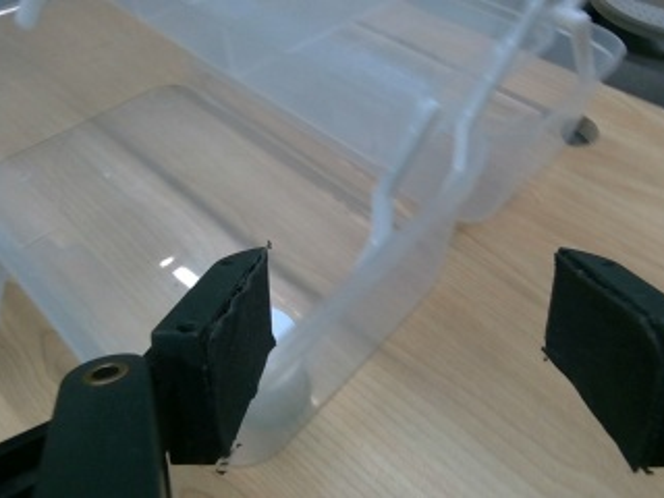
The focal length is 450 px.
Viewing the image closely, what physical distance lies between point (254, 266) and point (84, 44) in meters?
0.479

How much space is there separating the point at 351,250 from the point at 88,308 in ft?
0.529

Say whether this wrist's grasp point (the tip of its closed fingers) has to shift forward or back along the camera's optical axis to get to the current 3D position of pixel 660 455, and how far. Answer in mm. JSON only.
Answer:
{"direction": "back", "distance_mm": 44}

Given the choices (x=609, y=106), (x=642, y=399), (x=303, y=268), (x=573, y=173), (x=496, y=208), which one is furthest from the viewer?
(x=609, y=106)

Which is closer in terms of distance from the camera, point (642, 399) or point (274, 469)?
point (642, 399)

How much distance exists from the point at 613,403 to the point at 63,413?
0.086m

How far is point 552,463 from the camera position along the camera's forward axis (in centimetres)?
21.4

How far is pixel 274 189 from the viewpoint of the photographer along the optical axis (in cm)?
33.5

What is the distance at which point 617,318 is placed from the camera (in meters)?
0.074

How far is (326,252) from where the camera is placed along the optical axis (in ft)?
0.978

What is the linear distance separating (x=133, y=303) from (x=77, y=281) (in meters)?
0.042

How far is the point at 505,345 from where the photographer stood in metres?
0.254

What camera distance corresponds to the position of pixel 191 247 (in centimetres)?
30.3

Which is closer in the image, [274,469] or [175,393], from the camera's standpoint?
[175,393]

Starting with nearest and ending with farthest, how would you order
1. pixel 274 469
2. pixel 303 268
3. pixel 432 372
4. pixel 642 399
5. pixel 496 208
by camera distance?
pixel 642 399 < pixel 274 469 < pixel 432 372 < pixel 303 268 < pixel 496 208

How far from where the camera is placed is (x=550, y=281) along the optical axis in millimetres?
280

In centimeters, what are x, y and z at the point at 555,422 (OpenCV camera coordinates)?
(11.7, 9.1, 22.6)

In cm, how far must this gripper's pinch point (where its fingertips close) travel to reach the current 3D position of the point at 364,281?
5.9

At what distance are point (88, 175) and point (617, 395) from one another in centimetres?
36.5

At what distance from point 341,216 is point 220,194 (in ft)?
0.293

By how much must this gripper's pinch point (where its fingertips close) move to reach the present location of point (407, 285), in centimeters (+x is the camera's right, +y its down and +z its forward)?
(2.4, 1.4, 13.9)

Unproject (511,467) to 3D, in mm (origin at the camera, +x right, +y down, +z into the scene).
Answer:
(88, 108, 214)

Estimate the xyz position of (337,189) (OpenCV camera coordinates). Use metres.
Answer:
(0.005, -0.044, 0.334)

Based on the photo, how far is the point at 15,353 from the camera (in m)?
0.261

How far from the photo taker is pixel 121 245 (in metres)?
0.306

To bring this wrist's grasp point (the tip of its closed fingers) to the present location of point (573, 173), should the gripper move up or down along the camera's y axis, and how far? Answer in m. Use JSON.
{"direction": "up", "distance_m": 0.066}

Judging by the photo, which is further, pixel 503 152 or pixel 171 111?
pixel 171 111
